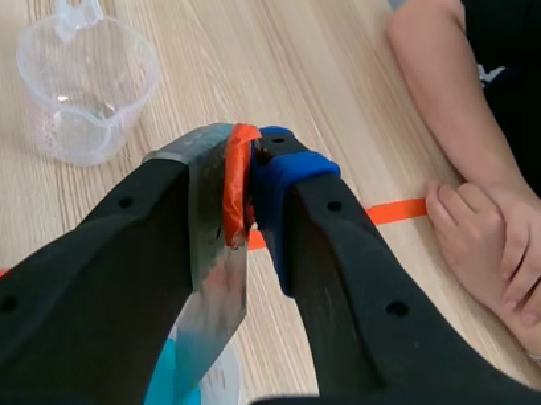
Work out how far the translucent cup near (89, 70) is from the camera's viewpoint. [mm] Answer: 431 mm
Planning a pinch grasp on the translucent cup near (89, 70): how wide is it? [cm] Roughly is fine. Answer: 9 cm
